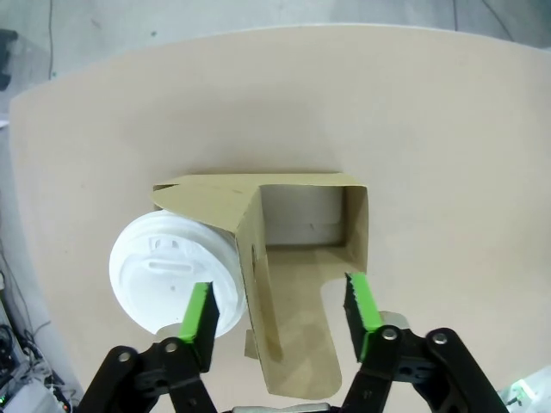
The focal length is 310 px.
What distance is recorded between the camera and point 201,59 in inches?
12.20

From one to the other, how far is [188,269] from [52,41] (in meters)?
1.685

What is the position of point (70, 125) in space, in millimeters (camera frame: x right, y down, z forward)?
(-254, -106, 318)

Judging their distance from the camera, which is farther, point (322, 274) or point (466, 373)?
point (322, 274)

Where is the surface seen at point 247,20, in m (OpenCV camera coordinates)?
(-0.115, -0.793, 1.128)

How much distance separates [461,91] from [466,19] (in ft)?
4.231

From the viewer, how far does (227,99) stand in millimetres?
320

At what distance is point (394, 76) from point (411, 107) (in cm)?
4.0

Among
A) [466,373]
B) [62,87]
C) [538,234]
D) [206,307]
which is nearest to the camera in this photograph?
[466,373]

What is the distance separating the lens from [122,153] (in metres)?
0.328

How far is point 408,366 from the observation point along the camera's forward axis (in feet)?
0.295

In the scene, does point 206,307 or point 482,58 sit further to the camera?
point 482,58

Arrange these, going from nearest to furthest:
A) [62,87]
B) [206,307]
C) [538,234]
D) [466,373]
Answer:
[466,373], [206,307], [62,87], [538,234]

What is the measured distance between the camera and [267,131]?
327 mm

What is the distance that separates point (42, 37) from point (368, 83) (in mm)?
1724

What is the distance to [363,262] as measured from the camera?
0.313m

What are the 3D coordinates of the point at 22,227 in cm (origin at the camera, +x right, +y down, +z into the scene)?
(-36.0, 2.4, 34.1)

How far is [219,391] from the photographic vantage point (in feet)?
1.290

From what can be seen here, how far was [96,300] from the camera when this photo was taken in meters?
0.363

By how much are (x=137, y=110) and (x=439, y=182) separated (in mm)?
364

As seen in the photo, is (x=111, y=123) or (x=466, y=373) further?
(x=111, y=123)

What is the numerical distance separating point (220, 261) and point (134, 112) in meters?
0.236

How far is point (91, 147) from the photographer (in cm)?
32.5
